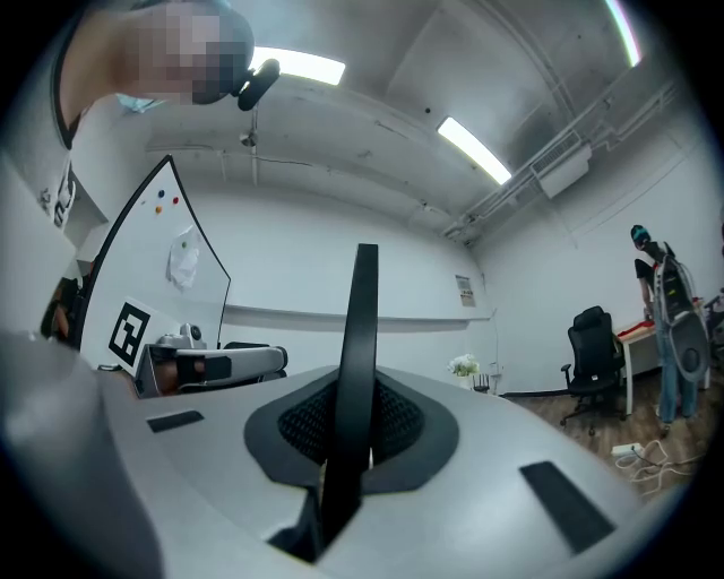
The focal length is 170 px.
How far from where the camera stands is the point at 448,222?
283.1 cm

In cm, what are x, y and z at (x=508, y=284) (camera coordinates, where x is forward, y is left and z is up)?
(255.7, -270.6, 0.7)

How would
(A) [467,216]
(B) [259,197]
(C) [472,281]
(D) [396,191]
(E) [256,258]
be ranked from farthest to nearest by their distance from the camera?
(C) [472,281], (A) [467,216], (D) [396,191], (B) [259,197], (E) [256,258]

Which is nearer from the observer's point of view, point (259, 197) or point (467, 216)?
point (259, 197)

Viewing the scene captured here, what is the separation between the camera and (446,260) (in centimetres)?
279.7

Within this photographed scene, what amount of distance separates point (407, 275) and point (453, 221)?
1526 millimetres

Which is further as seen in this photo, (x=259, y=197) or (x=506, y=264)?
(x=506, y=264)

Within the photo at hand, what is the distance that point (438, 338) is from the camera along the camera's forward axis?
228.2cm

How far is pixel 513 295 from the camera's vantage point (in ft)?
8.055

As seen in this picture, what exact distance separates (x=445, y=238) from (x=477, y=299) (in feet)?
4.356

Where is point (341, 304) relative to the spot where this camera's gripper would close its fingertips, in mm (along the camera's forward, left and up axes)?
(1638, 200, -154)

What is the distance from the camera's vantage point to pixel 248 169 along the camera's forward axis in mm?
1670

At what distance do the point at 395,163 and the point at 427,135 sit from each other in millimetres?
557

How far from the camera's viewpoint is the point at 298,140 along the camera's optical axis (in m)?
1.636

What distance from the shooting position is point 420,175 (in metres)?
2.179

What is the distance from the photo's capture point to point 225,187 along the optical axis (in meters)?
1.671

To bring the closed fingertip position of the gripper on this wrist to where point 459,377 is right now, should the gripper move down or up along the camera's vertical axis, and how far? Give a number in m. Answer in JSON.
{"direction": "down", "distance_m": 0.414}

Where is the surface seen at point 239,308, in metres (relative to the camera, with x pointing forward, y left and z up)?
(1.391, 1.140, -0.219)

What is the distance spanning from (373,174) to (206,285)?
2.284 m

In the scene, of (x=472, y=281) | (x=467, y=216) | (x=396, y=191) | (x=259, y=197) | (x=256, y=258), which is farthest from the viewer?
(x=472, y=281)

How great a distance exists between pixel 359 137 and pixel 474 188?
198.7 cm

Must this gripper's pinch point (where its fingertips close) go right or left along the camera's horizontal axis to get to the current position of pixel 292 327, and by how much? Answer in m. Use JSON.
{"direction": "left", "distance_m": 0.681}

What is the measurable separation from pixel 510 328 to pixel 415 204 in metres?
2.725

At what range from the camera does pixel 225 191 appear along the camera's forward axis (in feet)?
5.420

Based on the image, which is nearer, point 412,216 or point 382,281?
point 382,281

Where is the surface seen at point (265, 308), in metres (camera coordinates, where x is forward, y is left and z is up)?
(1.432, 0.876, -0.214)

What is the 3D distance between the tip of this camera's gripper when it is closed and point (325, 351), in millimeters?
1704
